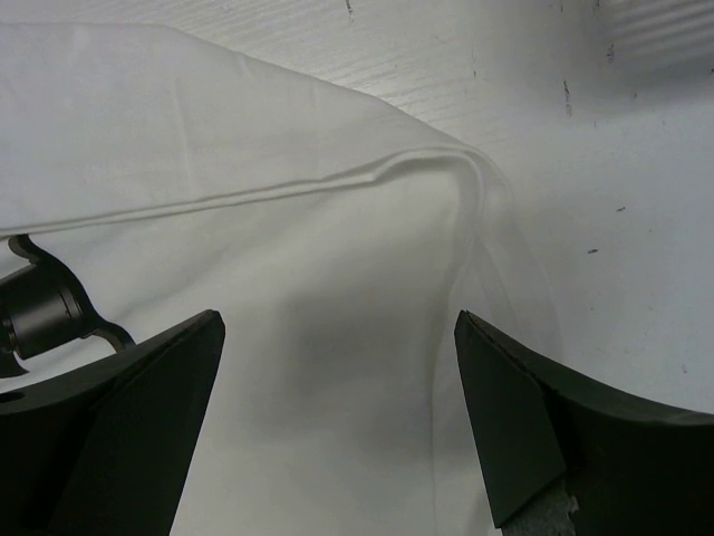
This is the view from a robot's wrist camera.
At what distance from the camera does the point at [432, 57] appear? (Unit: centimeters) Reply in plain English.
It's 18.6 cm away.
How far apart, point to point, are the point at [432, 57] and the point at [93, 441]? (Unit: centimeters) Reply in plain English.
Roughly 18.2 cm.
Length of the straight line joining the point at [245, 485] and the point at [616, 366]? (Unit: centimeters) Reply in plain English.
approx 19.1 cm
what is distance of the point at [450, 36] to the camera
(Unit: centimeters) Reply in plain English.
It's about 18.5 cm away.
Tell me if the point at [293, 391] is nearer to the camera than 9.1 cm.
No
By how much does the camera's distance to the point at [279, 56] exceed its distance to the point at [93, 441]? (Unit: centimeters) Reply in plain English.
Something like 11.0 cm.
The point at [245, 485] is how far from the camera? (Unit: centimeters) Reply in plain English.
About 21.9 cm.
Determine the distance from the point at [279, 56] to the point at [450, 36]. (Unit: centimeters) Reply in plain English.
Straight line: 7.4 cm.
